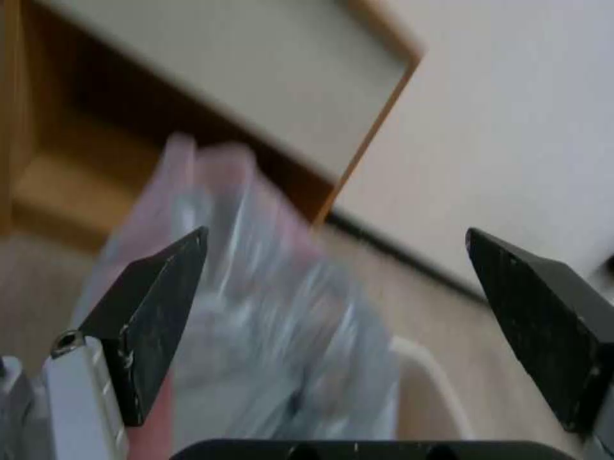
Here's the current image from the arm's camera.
The point at x=373, y=83 or the point at x=551, y=305, farther from camera? Answer: point at x=373, y=83
Along the viewing direction, how far away is the point at x=60, y=237? (Unit: m) A rough figure will do. Number only. Answer: 0.46
How far off is the point at x=361, y=34 from whoever took this picture? (Unit: m) A rough figure will do. Number only. Answer: 0.34
What's the distance between the point at x=551, y=305 and the point at x=39, y=269? (Unit: m) A rough figure will do. Number only. Answer: 0.56
Which sits further from the lens, the point at x=483, y=252 or the point at x=39, y=269? Answer: point at x=39, y=269
camera to the point at x=79, y=195 distance pls
(Unit: m) A rough figure will do. Number only. Answer: 0.48
Quick check: how far is the point at x=79, y=195 from the point at x=483, y=252? (Unit: m) A rough figure will do. Number only. Answer: 0.55
Give an estimate of the distance between the point at x=60, y=237 and the point at x=373, y=83. (Unit: m) A rough figure will do. Number only. Answer: 0.47
